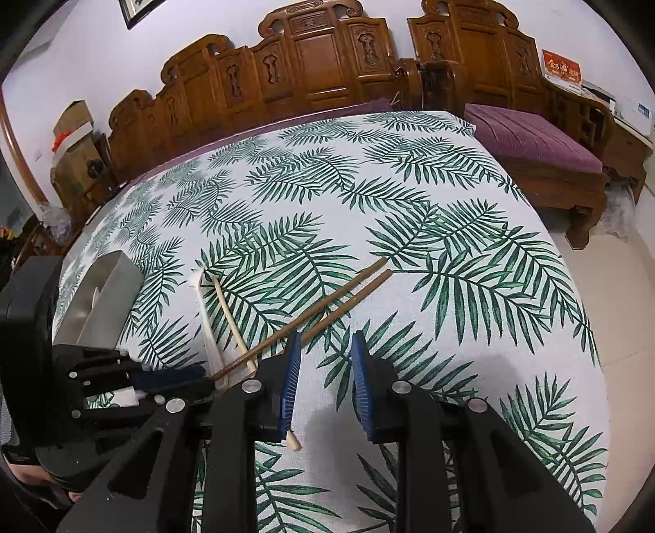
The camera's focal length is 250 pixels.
Roughly how far is the spot at 407,203 from the spot at 334,199 in the actual scene? 8.9 cm
How much more distant from the viewpoint is the spot at 168,349 than the spot at 384,355? 4.4 cm
Depth-wise, which is further back, the spot at 334,199 or the spot at 315,245? the spot at 334,199
Compare the depth of the spot at 236,406 and the spot at 468,241. Which is farther? the spot at 468,241
What distance is the spot at 407,203 from the camera at? 26.7 cm
how far apart the spot at 384,355 and the spot at 168,349 20.5 cm
